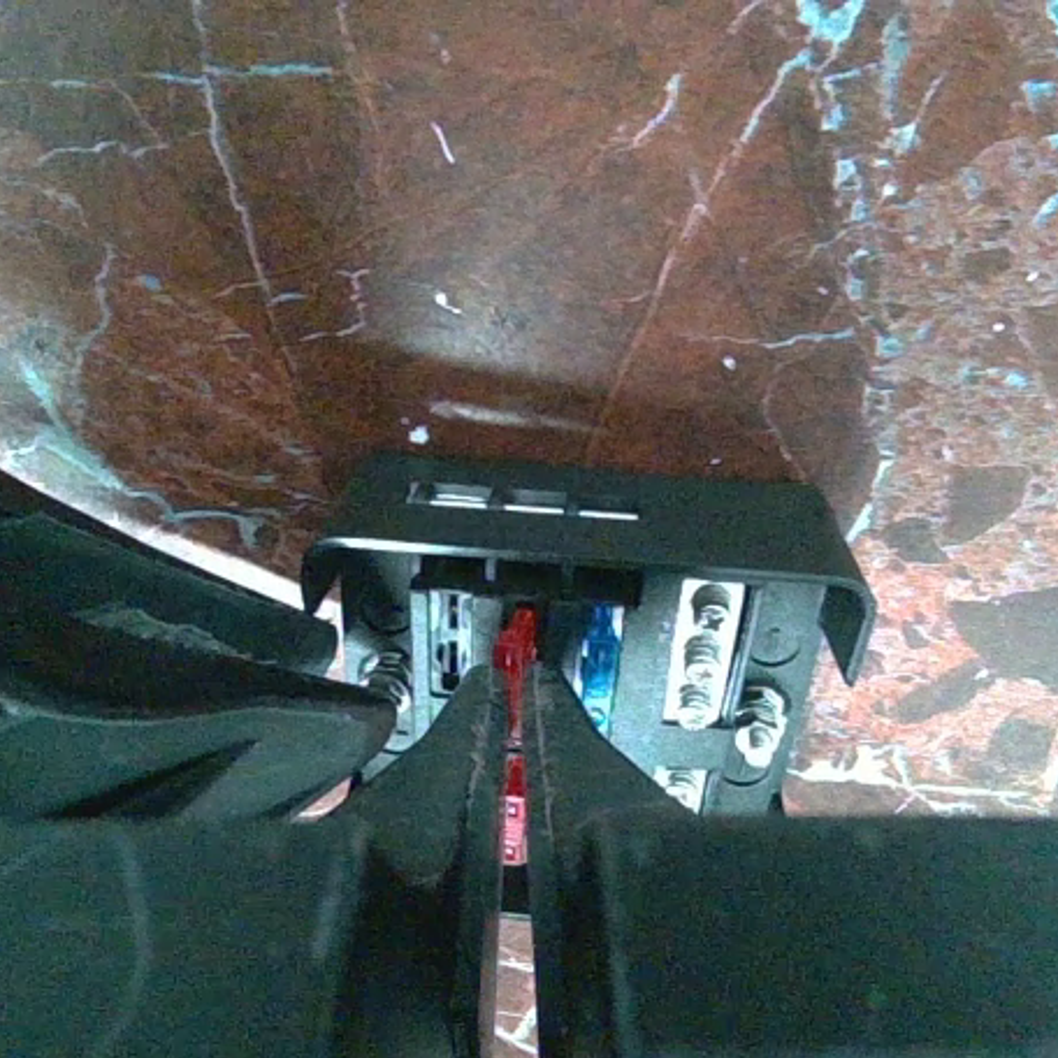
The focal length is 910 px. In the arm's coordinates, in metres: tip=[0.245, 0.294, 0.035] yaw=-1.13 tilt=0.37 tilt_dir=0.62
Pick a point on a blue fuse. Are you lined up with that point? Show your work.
Blue fuse: pixel (602, 639)
Spot straight below the gripper: (506, 576)
Gap right in the picture ≈ 0.018 m
Gap up in the picture ≈ 0.004 m
Picture right, in the arm's axes = (cos(yaw), sin(yaw)) = (cos(-1.13), sin(-1.13)) = (0.427, -0.904)
Picture up, in the arm's axes = (-sin(yaw), cos(yaw)) = (0.904, 0.427)
Move = gap right · picture right + gap up · picture up = 0.018 · (0.427, -0.904) + 0.004 · (0.904, 0.427) = (0.011, -0.015) m
Goal = tip + move = (0.245, 0.294) + (0.011, -0.015) = (0.256, 0.279) m
Distance to move = √(0.011² + (-0.015)²) = 0.019 m
Lined up (within 0.02 m)? 0.019 < 0.02, so yes
